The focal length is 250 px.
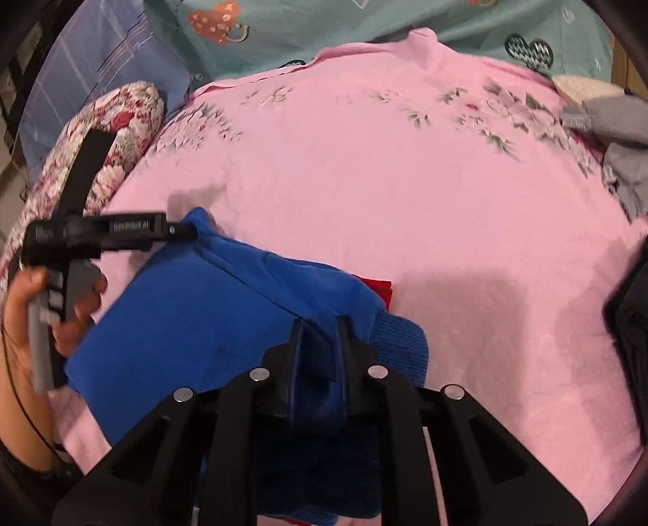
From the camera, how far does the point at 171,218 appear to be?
27.7cm

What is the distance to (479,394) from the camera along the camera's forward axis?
0.111 m

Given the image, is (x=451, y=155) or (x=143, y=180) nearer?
(x=451, y=155)

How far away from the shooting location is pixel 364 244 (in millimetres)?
190

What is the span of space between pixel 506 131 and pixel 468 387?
0.314 metres

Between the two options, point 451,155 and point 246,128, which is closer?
point 451,155

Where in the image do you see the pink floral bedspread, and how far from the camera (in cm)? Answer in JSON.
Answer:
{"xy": [364, 194], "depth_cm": 21.7}

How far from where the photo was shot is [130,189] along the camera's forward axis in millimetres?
371

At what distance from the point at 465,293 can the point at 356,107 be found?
291 millimetres

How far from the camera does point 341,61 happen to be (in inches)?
14.84

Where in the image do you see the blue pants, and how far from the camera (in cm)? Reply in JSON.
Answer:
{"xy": [193, 315], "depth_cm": 15.2}

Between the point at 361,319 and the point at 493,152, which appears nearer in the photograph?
the point at 361,319

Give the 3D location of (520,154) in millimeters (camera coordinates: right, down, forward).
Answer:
(236, -128, 202)

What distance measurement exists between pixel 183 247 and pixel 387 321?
18.1 centimetres

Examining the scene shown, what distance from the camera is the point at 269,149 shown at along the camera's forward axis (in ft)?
0.962

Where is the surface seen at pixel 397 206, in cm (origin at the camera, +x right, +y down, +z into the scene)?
(6.5, -4.9, 20.2)

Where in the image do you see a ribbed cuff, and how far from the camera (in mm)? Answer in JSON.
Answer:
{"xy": [399, 348], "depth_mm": 111}

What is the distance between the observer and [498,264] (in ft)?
0.499

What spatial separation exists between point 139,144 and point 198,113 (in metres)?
0.181

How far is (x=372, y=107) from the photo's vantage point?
0.968 feet
